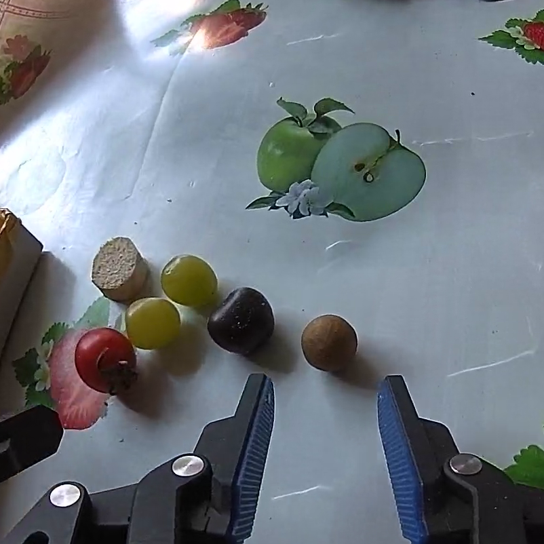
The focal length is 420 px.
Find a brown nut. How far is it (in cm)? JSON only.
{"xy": [329, 343], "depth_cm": 15.2}
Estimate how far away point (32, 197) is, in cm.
26.5
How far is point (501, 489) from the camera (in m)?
0.070
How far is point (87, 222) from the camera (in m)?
0.237
